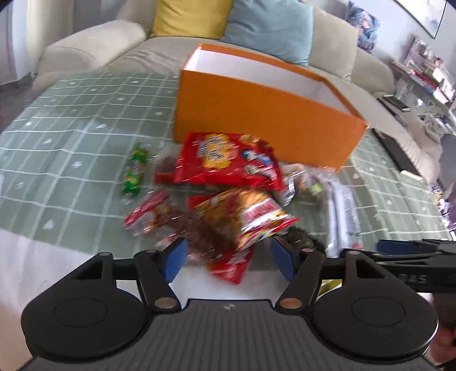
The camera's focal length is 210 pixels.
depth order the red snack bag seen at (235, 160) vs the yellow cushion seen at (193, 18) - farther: yellow cushion
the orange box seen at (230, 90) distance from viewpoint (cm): 24.2
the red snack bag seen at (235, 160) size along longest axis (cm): 11.5
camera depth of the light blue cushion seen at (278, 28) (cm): 76.9
